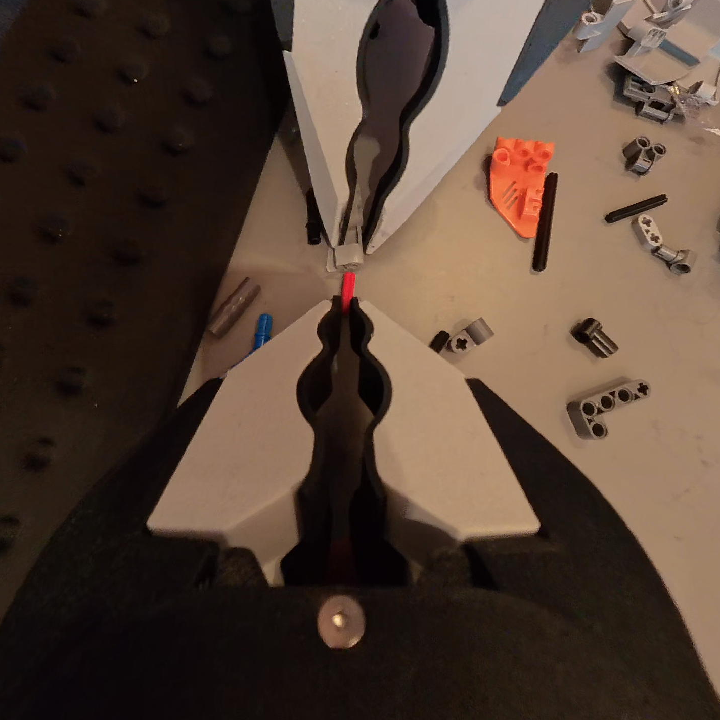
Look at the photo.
- How far apart, point to point, are the spot at [293, 229] and the spot at [236, 687] in centimeters? Format: JSON
- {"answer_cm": 14.4}
- How far apart, point to point, are the spot at [93, 293] and the spot at [104, 207] in centimeters? Format: JSON
- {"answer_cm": 3.0}
- How far apart, point to point, are the spot at [329, 520] and the spot at [616, 208] in centimeters? Format: JSON
- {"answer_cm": 18.1}
- Compared with the spot at [104, 207], is the spot at [616, 208] closer to the camera? Format: JSON
- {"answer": false}
- Report the depth value at the spot at [293, 229]. Report lengths in centimeters. Format: JSON
- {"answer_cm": 15.8}
- Depth reading at the spot at [93, 293] in centimeters? Format: JSON
- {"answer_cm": 12.3}
- how far away is the spot at [329, 520] from the camera in this shot
Report lengths in centimeters. Format: JSON
- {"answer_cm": 14.1}
- How far away does the spot at [236, 687] sit from the point where this was shot in centimeters? Format: JSON
- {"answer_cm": 4.5}
